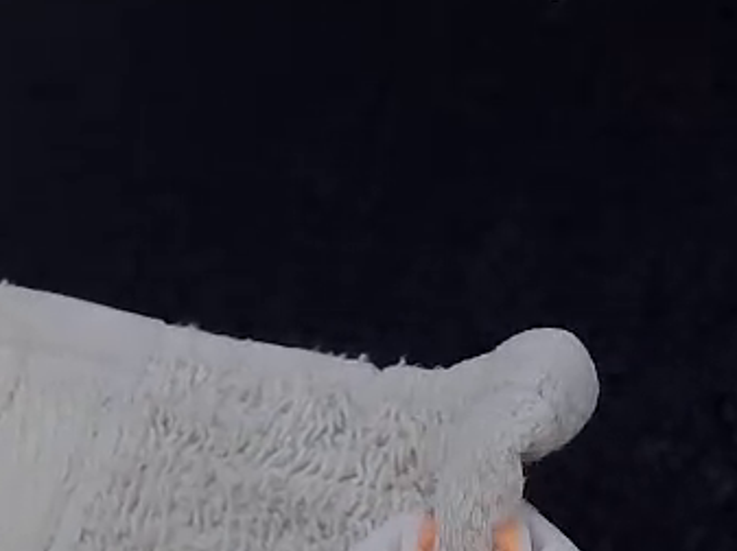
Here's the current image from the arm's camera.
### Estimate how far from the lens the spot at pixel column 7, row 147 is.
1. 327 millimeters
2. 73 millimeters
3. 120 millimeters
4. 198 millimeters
1

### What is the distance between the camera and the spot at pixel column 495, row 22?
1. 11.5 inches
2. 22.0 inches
1

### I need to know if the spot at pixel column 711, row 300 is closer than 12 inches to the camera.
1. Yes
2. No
1

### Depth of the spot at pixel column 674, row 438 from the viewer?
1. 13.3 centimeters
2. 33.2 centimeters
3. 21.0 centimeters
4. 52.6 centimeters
3

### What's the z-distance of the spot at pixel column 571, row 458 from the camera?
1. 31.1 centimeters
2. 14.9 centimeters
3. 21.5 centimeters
3

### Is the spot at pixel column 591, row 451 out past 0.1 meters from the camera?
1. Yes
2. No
1

